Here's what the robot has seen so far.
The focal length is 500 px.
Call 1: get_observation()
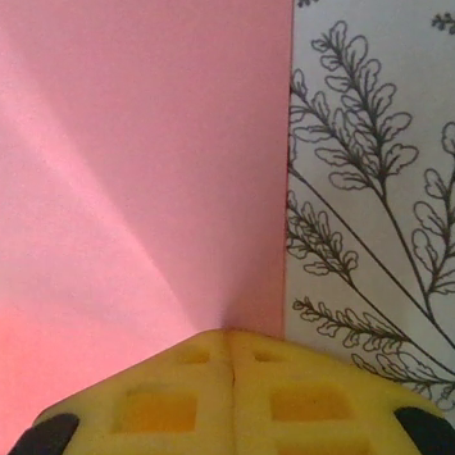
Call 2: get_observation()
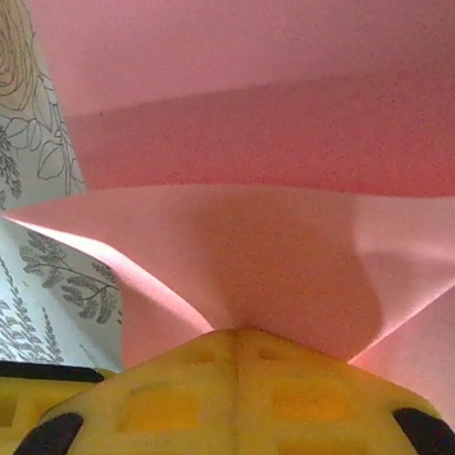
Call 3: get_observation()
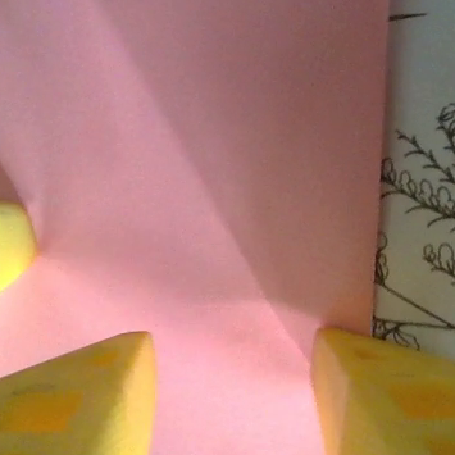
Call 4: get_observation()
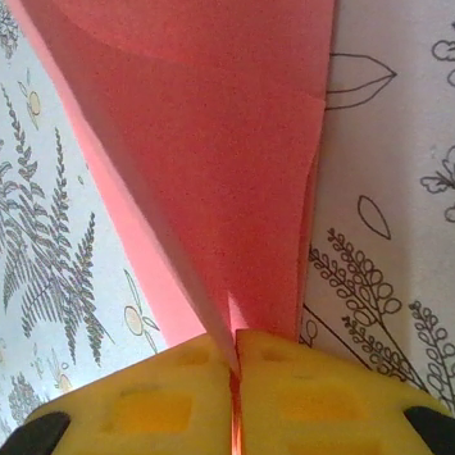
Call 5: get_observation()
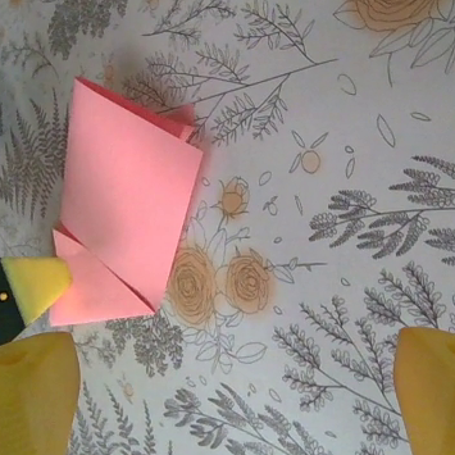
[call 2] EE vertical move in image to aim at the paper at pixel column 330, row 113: Up.
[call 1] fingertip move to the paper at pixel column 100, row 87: Left by 24 mm, up by 47 mm and forward by 16 mm.
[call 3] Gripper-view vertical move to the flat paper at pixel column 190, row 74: Up.
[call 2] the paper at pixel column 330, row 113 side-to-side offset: Right by 11 mm.
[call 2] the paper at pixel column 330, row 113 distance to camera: 64 mm.
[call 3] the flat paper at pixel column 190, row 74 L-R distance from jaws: Left by 8 mm.
